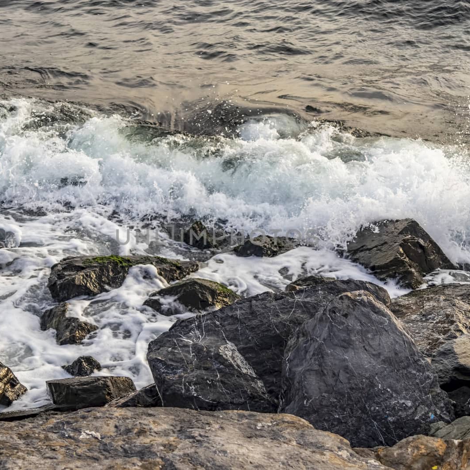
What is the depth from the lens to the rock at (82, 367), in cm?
528.5
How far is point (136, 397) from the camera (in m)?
4.141
